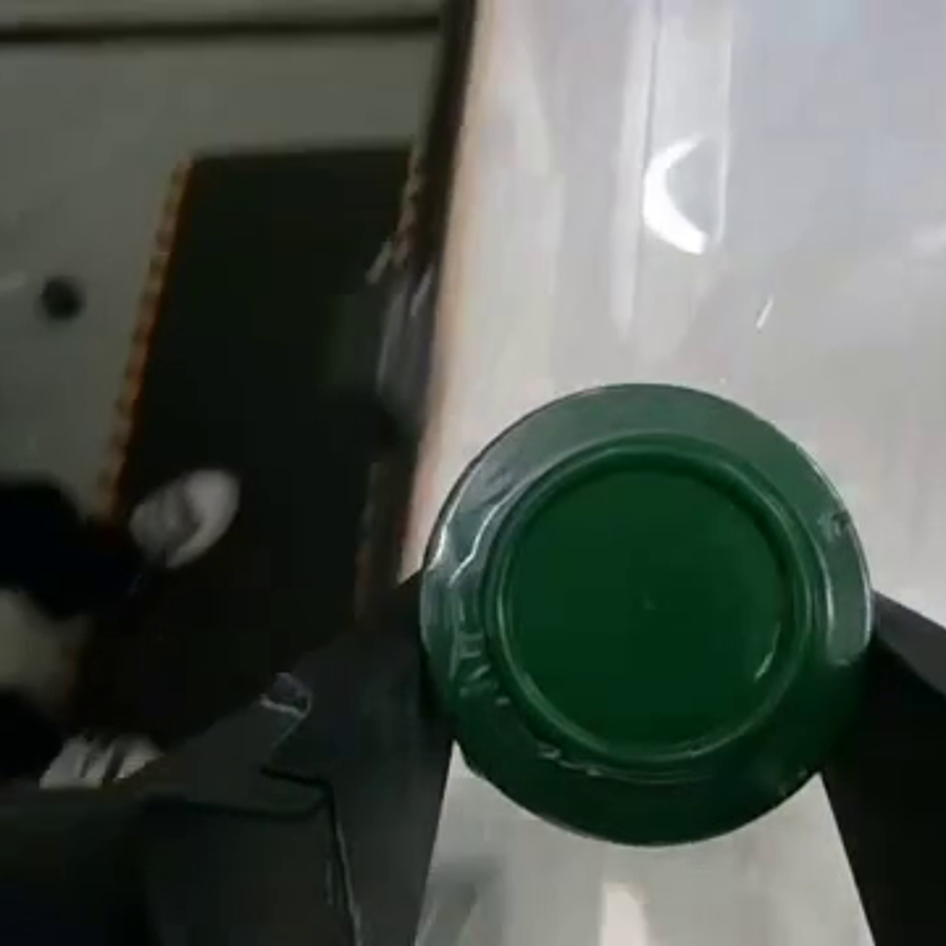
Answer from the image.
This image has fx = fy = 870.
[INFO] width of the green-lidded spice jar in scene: 4 centimetres
